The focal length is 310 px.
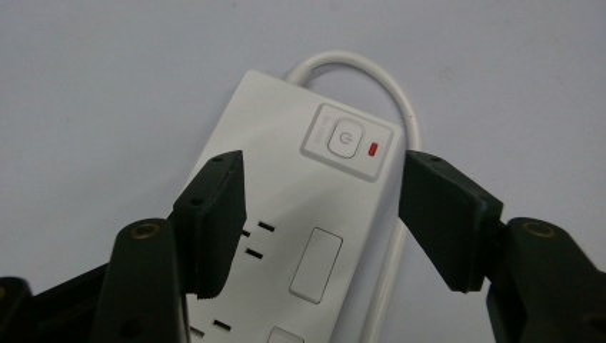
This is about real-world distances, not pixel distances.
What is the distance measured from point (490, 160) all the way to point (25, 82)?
0.273 metres

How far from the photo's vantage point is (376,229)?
15.9 centimetres

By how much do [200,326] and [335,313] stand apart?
5.5 centimetres

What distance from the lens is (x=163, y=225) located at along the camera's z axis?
0.229 feet

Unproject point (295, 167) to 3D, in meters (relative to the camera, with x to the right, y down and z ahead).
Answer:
(-0.004, -0.002, 0.144)

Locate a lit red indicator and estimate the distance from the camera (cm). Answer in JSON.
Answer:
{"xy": [372, 149], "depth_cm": 14.4}

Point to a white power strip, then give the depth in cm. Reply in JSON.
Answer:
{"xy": [286, 236], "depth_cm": 13.6}

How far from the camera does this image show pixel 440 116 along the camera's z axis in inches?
6.94

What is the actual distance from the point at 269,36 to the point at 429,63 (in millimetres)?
98

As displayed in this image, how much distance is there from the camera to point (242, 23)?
0.634 ft

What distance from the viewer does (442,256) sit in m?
0.085

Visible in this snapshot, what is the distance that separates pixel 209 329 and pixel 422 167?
10.4 cm

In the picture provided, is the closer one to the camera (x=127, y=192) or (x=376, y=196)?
(x=376, y=196)

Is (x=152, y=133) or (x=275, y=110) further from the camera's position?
(x=152, y=133)

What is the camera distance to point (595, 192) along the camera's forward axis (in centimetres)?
16.6

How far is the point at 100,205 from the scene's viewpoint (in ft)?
0.539

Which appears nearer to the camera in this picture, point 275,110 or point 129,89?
point 275,110

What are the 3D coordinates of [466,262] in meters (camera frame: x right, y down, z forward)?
(0.040, 0.022, 0.075)

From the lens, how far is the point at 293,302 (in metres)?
0.129
